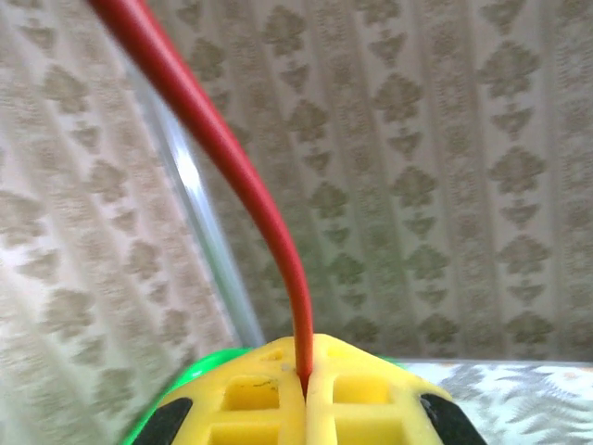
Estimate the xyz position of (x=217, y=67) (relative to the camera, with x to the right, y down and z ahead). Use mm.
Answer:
(-134, -252, 582)

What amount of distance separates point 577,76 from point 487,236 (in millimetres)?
235

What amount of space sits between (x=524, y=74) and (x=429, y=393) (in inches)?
20.33

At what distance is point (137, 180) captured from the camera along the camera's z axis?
23.37 inches

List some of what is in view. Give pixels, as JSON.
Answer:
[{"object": "red cable", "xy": [232, 158]}]

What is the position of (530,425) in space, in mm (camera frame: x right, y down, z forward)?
(301, 263, 466)

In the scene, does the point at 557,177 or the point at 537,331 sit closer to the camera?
the point at 557,177

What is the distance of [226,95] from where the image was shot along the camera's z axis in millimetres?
596

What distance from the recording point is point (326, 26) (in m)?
0.505

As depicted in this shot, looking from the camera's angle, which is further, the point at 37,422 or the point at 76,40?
the point at 76,40

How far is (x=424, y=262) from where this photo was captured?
0.600 metres

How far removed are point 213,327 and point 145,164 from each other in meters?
0.340

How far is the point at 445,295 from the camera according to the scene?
2.008ft

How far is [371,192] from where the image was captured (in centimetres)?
58.2

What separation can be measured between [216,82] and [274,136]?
13.2 centimetres

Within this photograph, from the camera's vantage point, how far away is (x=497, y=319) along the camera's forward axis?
1.961ft

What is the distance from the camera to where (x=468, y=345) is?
63.6cm

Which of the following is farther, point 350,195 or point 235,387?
point 350,195
